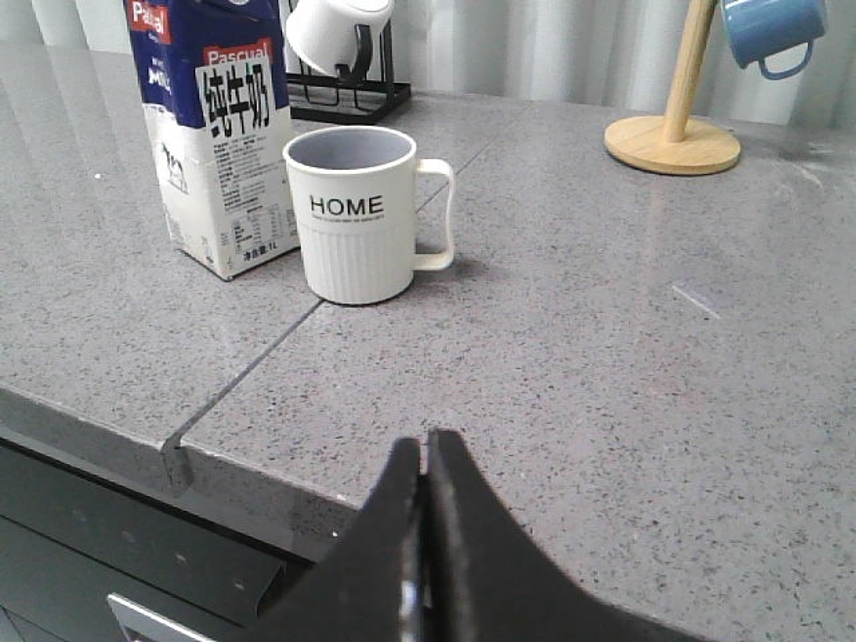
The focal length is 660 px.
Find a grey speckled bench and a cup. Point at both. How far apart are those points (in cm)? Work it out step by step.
Grey speckled bench: at (641, 375), depth ≈ 37.5 cm
Cup: at (353, 214), depth ≈ 39.8 cm
Gap across the image ≈ 19.1 cm
Depth gap = 39.8 - 37.5 = 2.3 cm
Straight-line distance = √(gap across the image² + depth gap²) = √(19.1² + 2.3²) = 19.2 cm
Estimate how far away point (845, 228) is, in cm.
51.6
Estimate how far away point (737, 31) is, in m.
0.550
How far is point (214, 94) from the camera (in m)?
0.400
